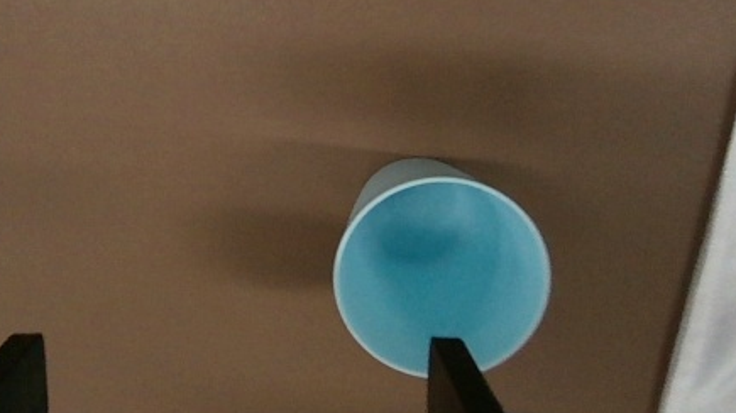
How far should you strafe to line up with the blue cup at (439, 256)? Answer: Right 8.8 cm
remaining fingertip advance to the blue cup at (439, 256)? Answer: 15.1 cm
